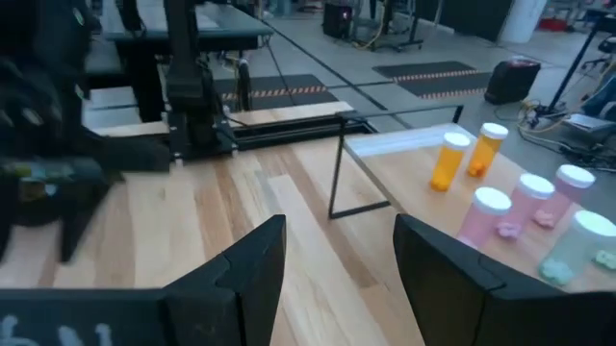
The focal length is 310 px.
If the gripper sweeps from the far right of the camera view to the far left, does it pass the pink medicine bottle at x=574, y=179 after or before passing its current position? before
If this photo were rotated 180 degrees, would the pink medicine bottle at x=574, y=179 end up right of centre? no
To measure how far the small orange bottle at x=495, y=133 is from the gripper, holding the tape's zero end at the small orange bottle at x=495, y=133, which way would the tape run as seen from the camera, left or right? left
